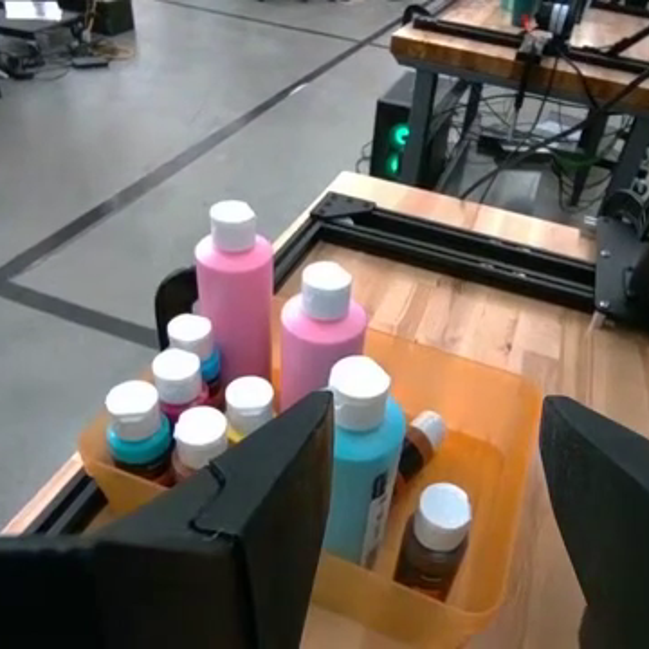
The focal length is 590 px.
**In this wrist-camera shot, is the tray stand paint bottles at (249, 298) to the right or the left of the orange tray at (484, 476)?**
Left

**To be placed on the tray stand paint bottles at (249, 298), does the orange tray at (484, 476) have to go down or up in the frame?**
Up

